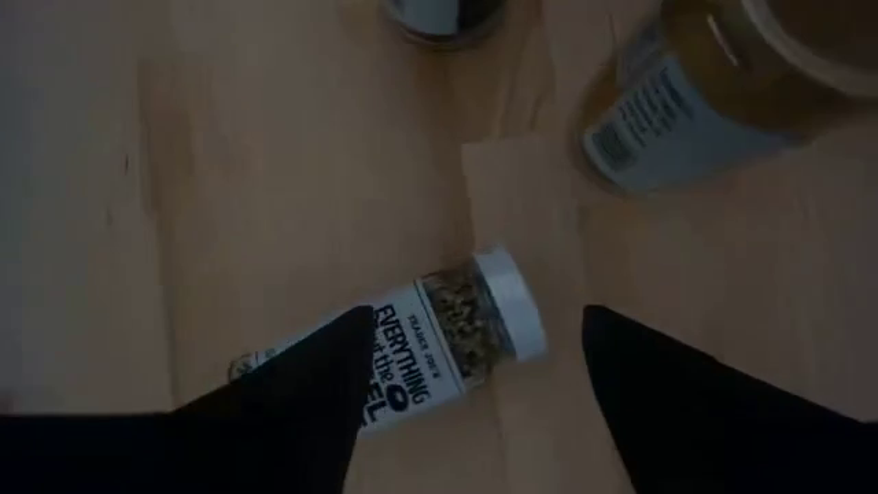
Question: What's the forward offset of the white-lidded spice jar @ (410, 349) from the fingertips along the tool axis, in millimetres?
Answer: ~35 mm

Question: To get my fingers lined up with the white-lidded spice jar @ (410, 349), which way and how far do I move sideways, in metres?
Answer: left by 0.021 m

